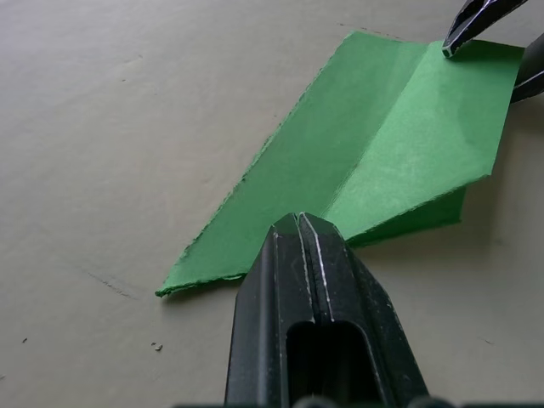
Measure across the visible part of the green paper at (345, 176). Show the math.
Actual span ≈ 6.2 cm
Edges: (279, 126), (416, 230)
Apparent span = √((416 − 279)² + (230 − 126)²) = 172 px
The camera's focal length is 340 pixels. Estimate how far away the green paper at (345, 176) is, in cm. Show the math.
Distance = focal length × actual span / apparent span = 340 × 6.2 / 172 = 12.3 cm
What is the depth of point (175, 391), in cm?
8.2
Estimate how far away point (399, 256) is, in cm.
10.4
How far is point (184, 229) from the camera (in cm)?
10.5
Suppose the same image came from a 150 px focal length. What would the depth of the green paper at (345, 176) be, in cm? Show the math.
Distance = focal length × actual span / apparent span = 150 × 6.2 / 172 = 5.4 cm
